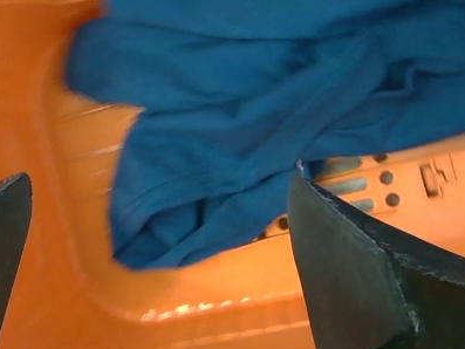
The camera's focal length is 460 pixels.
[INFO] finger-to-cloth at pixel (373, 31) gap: 17 centimeters
